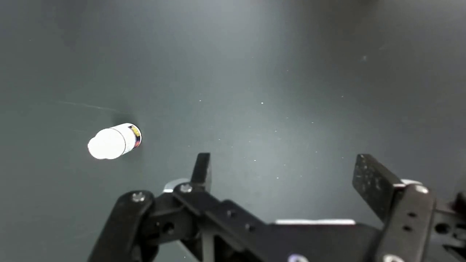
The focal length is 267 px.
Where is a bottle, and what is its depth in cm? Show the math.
Pixel: (114, 140)
Edge pixels: (88, 150), (141, 132)
Span in the image = √((141 − 88)² + (150 − 132)²) = 56 px
True span ≈ 10.7 cm
Depth = focal length × true span / span in the image = 267 × 10.7 / 56 = 51.0 cm
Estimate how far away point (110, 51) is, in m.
0.53
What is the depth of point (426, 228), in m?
0.09
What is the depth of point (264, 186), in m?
0.55
